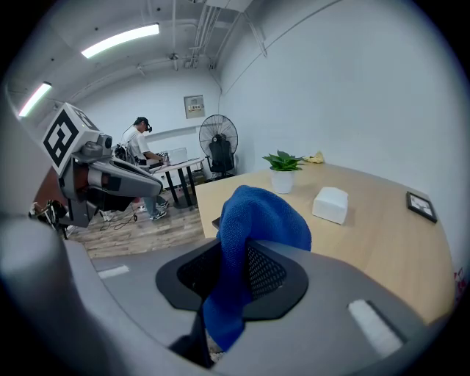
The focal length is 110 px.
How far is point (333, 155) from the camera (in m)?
0.705
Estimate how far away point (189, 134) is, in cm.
250.4
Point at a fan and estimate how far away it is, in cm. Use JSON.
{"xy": [217, 132], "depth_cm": 194.1}
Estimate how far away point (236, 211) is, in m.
0.100
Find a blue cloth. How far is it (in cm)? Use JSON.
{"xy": [257, 214], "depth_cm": 10.3}
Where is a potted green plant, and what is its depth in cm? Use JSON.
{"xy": [284, 164], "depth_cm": 36.5}
